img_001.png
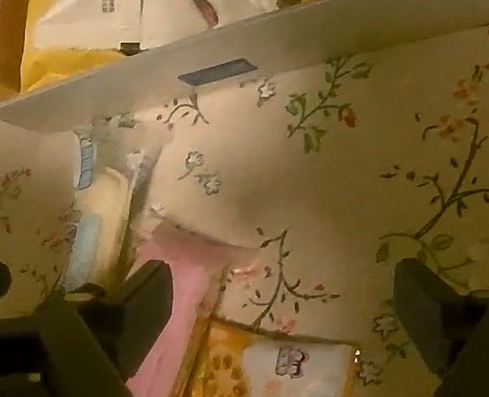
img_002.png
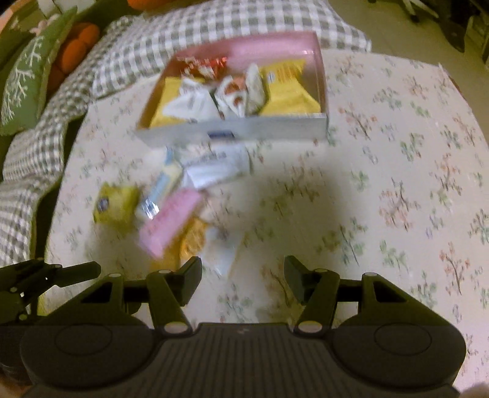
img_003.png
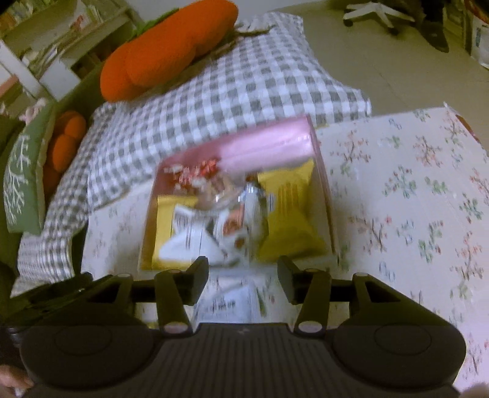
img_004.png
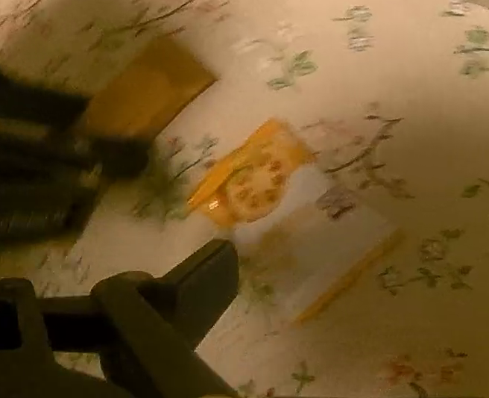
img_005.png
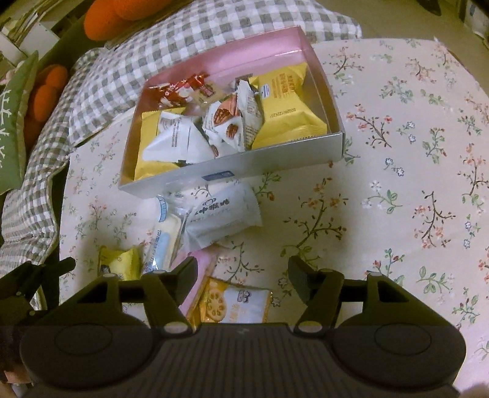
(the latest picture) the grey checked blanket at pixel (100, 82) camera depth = 32.5 centimetres
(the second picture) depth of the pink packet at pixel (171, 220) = 23.0 centimetres
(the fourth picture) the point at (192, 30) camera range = 25.1 centimetres
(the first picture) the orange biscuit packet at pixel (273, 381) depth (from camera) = 20.1 centimetres
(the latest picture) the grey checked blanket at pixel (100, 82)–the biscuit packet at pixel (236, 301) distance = 44.0 centimetres
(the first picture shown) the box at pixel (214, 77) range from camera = 22.8 centimetres
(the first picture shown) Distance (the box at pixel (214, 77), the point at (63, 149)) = 10.6 centimetres
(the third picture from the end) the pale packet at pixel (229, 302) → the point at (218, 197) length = 13.6 centimetres
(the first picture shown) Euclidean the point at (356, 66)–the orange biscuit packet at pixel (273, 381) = 12.8 centimetres
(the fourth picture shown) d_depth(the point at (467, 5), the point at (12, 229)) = 7.6 centimetres
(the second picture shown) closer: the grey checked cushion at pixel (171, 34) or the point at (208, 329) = The point at (208, 329)
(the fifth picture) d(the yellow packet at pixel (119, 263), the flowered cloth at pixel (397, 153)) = 33.1 centimetres
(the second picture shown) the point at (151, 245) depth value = 22.3 centimetres
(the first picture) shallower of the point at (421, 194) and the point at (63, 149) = The point at (421, 194)
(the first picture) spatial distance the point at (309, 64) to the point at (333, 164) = 4.4 centimetres
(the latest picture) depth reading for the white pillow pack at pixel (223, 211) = 20.2 centimetres
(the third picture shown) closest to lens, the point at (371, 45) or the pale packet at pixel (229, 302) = The pale packet at pixel (229, 302)
